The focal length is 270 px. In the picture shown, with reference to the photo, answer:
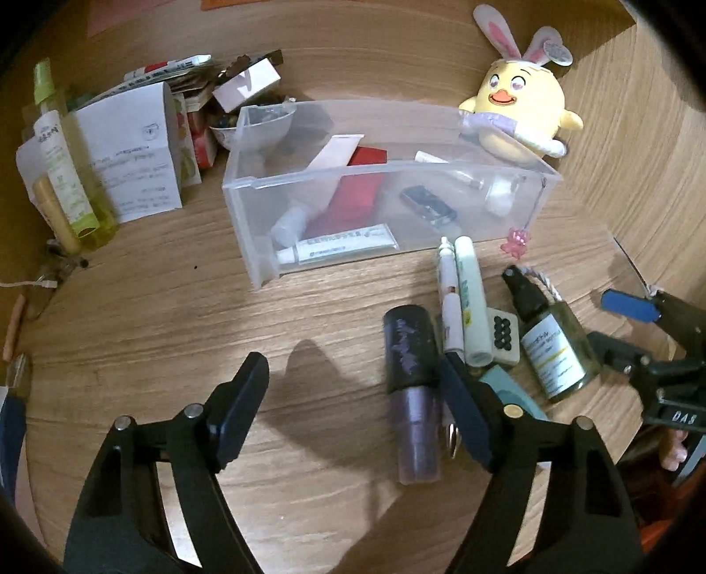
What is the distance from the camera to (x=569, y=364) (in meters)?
0.11

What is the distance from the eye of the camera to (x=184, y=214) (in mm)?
220

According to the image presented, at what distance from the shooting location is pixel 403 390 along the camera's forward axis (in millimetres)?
114

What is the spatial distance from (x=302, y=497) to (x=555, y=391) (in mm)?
145

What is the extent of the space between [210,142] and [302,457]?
1.022 ft

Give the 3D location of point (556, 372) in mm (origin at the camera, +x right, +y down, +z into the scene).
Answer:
(113, 48, 115)

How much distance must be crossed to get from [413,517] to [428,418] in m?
0.05

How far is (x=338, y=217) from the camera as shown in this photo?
6.02 inches

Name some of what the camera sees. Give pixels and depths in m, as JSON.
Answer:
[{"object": "table", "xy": [177, 318], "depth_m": 0.152}]

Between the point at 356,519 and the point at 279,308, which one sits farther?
the point at 279,308

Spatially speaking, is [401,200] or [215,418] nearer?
[215,418]

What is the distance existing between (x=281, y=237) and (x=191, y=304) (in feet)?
0.26

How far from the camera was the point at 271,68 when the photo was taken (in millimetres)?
216

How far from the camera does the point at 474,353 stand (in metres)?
0.12

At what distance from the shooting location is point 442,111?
0.26 m

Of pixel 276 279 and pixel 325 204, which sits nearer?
pixel 325 204

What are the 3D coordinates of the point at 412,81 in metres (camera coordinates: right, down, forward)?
(0.092, -0.318, 0.325)

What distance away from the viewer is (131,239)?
197mm
